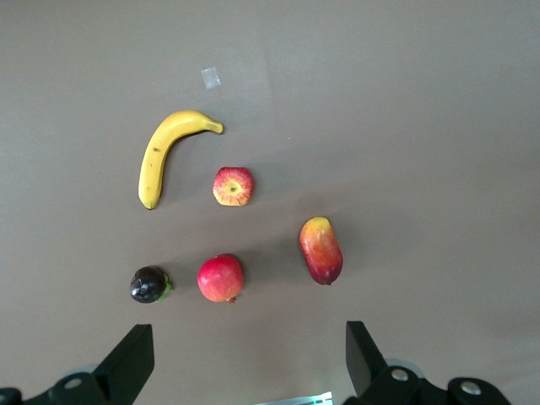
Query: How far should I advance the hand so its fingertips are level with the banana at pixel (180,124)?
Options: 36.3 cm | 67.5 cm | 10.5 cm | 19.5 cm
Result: 36.3 cm
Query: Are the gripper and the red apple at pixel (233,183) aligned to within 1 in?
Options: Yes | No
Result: No
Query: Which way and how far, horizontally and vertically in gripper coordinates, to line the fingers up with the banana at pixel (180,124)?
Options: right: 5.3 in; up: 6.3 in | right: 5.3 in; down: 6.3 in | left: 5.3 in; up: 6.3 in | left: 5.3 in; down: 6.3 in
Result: left: 5.3 in; up: 6.3 in
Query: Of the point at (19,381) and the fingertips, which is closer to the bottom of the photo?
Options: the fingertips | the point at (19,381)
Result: the point at (19,381)
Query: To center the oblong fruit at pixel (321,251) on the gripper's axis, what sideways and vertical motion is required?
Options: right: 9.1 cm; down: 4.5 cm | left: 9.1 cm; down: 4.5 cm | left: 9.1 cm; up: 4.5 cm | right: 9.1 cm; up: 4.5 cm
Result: right: 9.1 cm; down: 4.5 cm
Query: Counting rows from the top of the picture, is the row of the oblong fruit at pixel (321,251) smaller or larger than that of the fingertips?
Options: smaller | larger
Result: smaller
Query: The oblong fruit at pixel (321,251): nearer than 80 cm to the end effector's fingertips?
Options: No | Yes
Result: Yes
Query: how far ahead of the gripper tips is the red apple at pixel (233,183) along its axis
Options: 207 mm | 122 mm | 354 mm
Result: 354 mm
